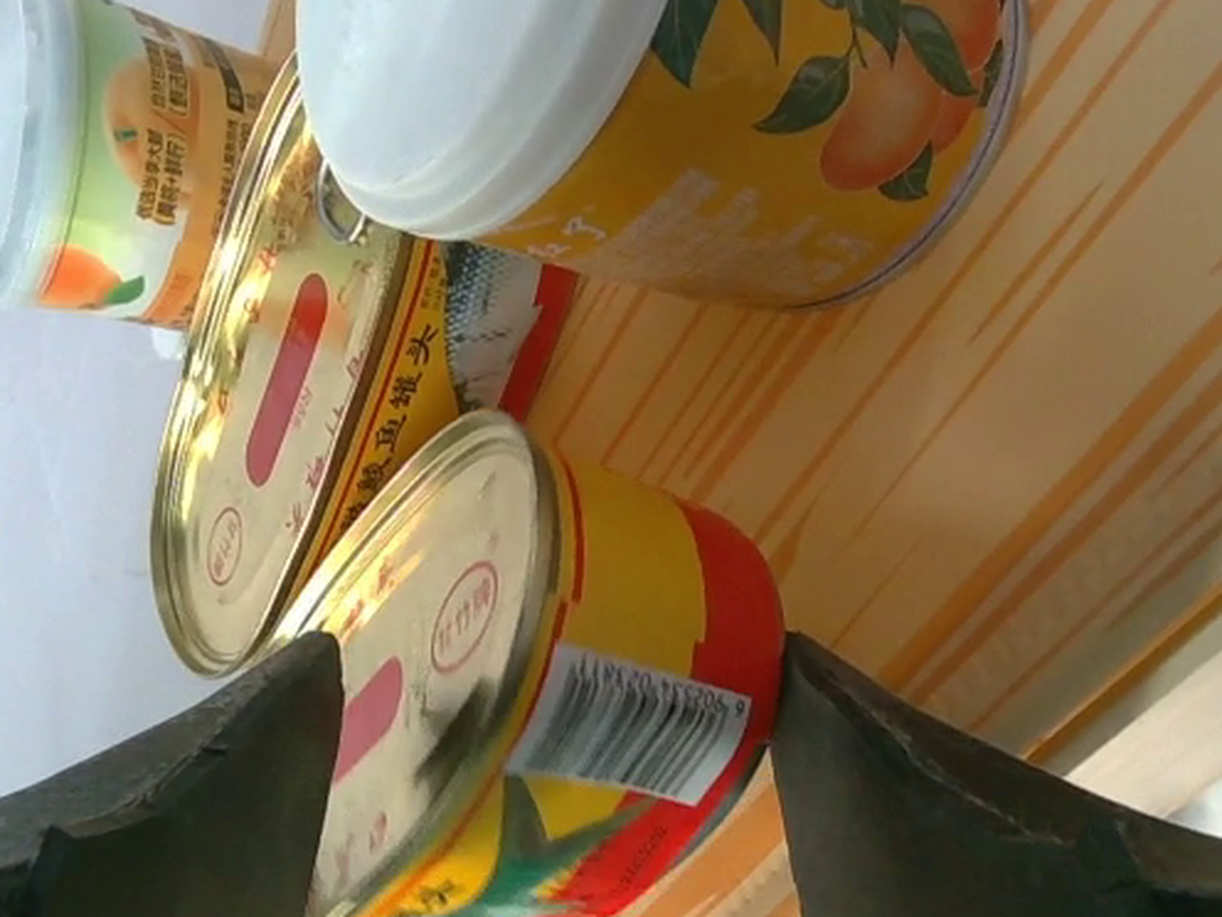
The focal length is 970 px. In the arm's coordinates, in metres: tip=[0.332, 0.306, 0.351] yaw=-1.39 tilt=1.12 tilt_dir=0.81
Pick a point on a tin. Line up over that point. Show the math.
Tin: at (560, 632)
Where the gripper would land: (552, 648)
Error right in the image ≈ 0.028 m
Error up in the image ≈ 0.009 m
Image right, in the arm's axes = (cos(yaw), sin(yaw)) = (cos(-1.39), sin(-1.39)) = (0.180, -0.984)
Image up, in the arm's axes = (-sin(yaw), cos(yaw)) = (0.984, 0.180)
Move = error right × image right + error up × image up = 0.028 × (0.180, -0.984) + 0.009 × (0.984, 0.180) = (0.014, -0.026) m
Target = tip + move = (0.332, 0.306) + (0.014, -0.026) = (0.346, 0.280) m
Length of the move = √(0.014² + (-0.026)²) = 0.030 m
Lined up before the move (within 0.02 m)? 0.030 ≥ 0.02, so no
